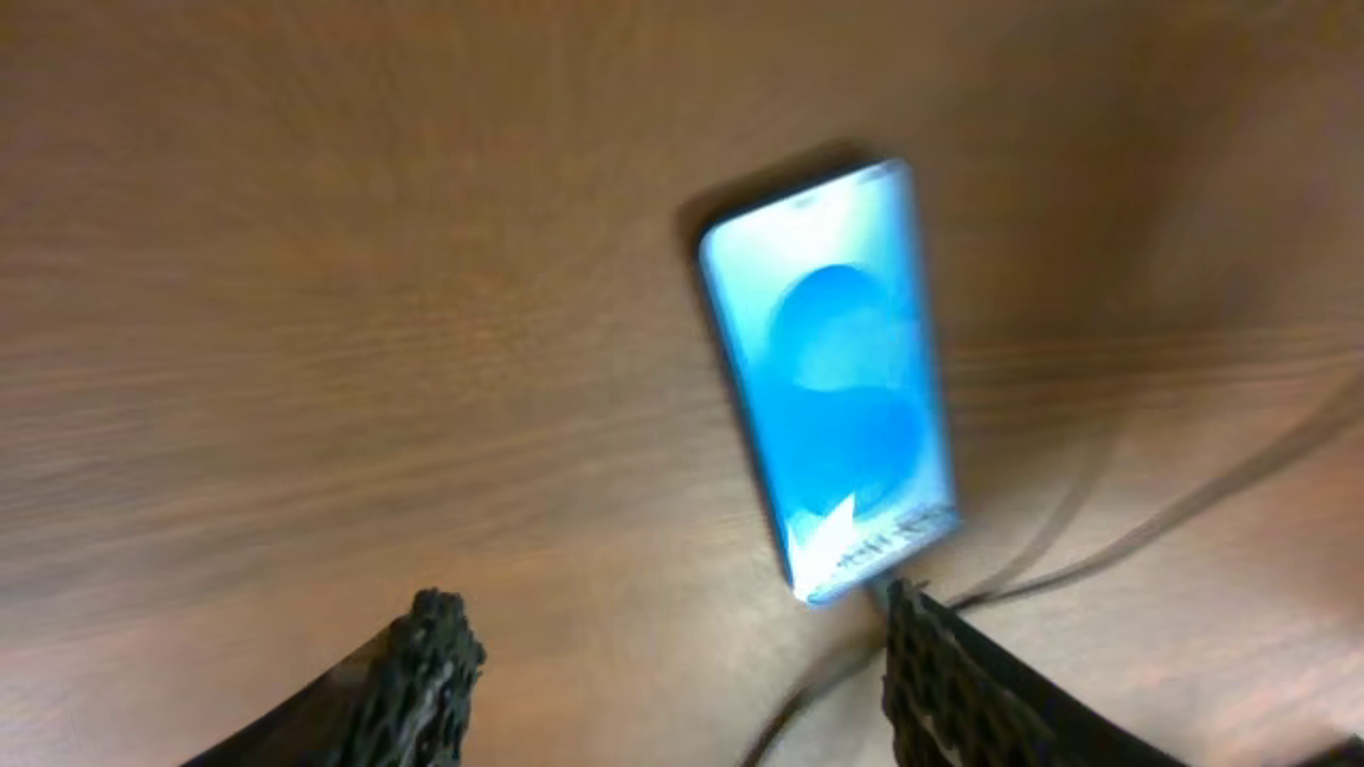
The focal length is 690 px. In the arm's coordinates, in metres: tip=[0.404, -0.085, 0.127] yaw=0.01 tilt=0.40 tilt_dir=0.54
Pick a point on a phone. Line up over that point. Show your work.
Phone: pixel (813, 269)
Where the gripper would land: (529, 384)
Error right in the image ≈ 0.095 m
Error up in the image ≈ 0.035 m
Image right, in the arm's axes = (cos(yaw), sin(yaw)) = (cos(0.01), sin(0.01)) = (1.000, 0.010)
Image up, in the arm's axes = (-sin(yaw), cos(yaw)) = (-0.010, 1.000)
Move = error right * image right + error up * image up = 0.095 * (1.000, 0.010) + 0.035 * (-0.010, 1.000) = (0.095, 0.036) m
Target = tip + move = (0.404, -0.085) + (0.095, 0.036) = (0.499, -0.049) m
Distance to move = sqrt(0.095^2 + 0.036^2) = 0.102 m
Already lined up (within 0.02 m)? 0.102 >= 0.02, so no
